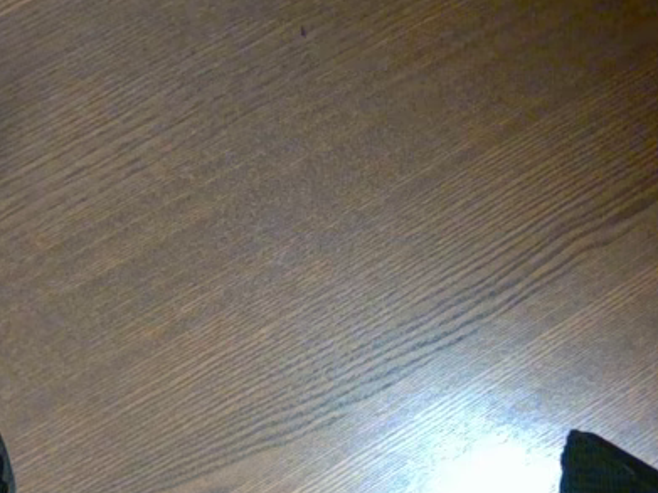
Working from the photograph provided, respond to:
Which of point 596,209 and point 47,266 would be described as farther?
point 596,209

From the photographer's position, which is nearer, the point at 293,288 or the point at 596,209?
the point at 293,288

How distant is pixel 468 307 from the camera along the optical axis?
0.32 meters

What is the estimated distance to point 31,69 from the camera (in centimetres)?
27.4

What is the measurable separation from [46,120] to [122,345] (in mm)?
125

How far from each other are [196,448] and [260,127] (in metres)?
0.18

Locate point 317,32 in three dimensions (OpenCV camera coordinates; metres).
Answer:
(-0.007, -0.118, 0.307)

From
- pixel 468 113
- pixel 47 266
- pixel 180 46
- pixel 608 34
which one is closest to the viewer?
pixel 47 266

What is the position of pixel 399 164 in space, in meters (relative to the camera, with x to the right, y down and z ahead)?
(0.039, -0.046, 0.314)

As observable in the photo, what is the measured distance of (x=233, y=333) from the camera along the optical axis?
290 mm

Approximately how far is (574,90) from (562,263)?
10.3 cm

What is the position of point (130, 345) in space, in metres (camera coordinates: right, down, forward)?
(-0.105, 0.052, 0.278)

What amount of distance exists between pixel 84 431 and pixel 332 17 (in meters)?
0.26

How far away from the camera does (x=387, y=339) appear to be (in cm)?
30.8

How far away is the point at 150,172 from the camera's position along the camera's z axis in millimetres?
284

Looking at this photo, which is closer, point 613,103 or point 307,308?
point 307,308

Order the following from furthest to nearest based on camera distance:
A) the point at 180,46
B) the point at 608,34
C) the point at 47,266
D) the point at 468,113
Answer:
the point at 608,34 → the point at 468,113 → the point at 180,46 → the point at 47,266

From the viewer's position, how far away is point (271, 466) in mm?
291

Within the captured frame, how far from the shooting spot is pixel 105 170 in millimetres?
279

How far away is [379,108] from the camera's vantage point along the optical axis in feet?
1.03

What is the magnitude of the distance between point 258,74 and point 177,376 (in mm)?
169

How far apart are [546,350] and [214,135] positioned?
0.739 feet

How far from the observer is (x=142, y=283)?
0.28 meters
